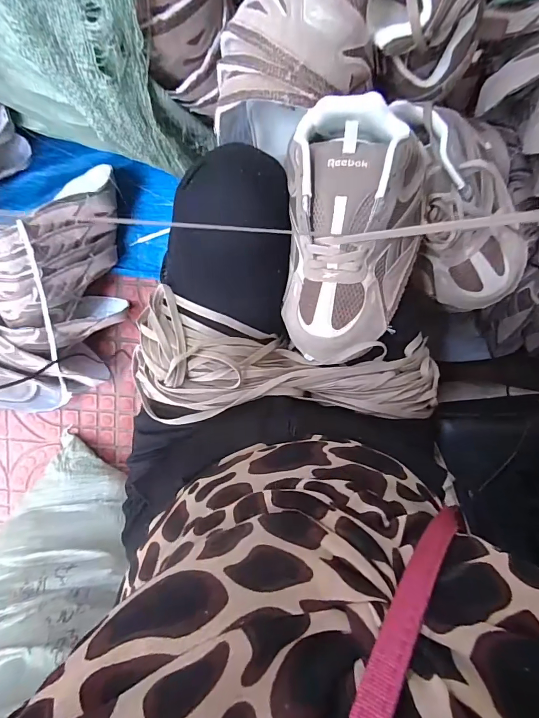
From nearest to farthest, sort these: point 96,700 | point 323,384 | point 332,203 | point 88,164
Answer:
point 96,700, point 332,203, point 323,384, point 88,164

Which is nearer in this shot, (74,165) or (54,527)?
(54,527)

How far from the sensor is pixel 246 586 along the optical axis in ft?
0.487

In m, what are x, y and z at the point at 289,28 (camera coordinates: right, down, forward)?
(0.019, -0.293, 0.347)

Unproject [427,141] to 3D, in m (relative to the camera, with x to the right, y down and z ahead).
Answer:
(0.168, -0.229, 0.404)

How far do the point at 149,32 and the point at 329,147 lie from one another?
226 millimetres

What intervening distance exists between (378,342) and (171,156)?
35.8 centimetres

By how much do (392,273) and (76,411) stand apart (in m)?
0.805

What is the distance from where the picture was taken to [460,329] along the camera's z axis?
2.593 ft

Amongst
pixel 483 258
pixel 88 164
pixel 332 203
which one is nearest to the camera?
pixel 332 203

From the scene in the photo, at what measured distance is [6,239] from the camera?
69.9 centimetres

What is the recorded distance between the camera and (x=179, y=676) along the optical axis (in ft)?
0.416

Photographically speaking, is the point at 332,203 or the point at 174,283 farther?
the point at 174,283

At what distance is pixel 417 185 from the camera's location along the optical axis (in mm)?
343

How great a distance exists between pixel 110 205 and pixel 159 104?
36.6cm

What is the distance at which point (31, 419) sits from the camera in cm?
90.4

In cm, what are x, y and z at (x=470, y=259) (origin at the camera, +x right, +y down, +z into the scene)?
(22.8, -11.2, 42.7)

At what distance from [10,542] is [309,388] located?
0.698 meters

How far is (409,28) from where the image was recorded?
1.146ft

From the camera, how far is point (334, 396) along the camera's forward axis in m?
0.381

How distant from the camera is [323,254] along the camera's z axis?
0.355 m

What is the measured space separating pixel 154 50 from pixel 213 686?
1.706ft
